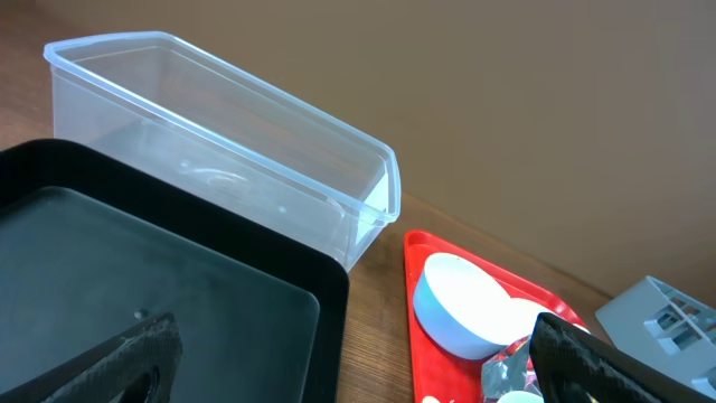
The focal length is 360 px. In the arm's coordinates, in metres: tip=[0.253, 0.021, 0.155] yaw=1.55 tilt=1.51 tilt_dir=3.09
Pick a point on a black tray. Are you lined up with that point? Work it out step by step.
Black tray: at (120, 247)
Where the gripper would land if it went straight down: below the image
Gap right in the image ≈ -0.121 m
Gap up in the image ≈ 0.157 m
Image right, in the arm's axes = (cos(yaw), sin(yaw)) = (cos(1.55), sin(1.55)) = (0.021, 1.000)
Image up, in the arm's axes = (-sin(yaw), cos(yaw)) = (-1.000, 0.021)
Move = gap right × image right + gap up × image up = -0.121 × (0.021, 1.000) + 0.157 × (-1.000, 0.021) = (-0.160, -0.118) m
Target = tip + move = (0.253, 0.021) + (-0.160, -0.118) = (0.093, -0.097) m
Length of the move = √((-0.160)² + (-0.118)²) = 0.199 m
Lined up (within 0.02 m)? 0.199 ≥ 0.02, so no
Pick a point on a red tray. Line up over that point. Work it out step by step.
Red tray: at (445, 375)
Where the gripper would land if it went straight down: below the image
Gap right in the image ≈ 0.175 m
Gap up in the image ≈ 0.143 m
Image right, in the arm's axes = (cos(yaw), sin(yaw)) = (cos(1.55), sin(1.55)) = (0.021, 1.000)
Image up, in the arm's axes = (-sin(yaw), cos(yaw)) = (-1.000, 0.021)
Move = gap right × image right + gap up × image up = 0.175 × (0.021, 1.000) + 0.143 × (-1.000, 0.021) = (-0.139, 0.178) m
Target = tip + move = (0.253, 0.021) + (-0.139, 0.178) = (0.114, 0.199) m
Length of the move = √((-0.139)² + 0.178²) = 0.226 m
Lined up already (within 0.02 m)? 0.226 ≥ 0.02, so no
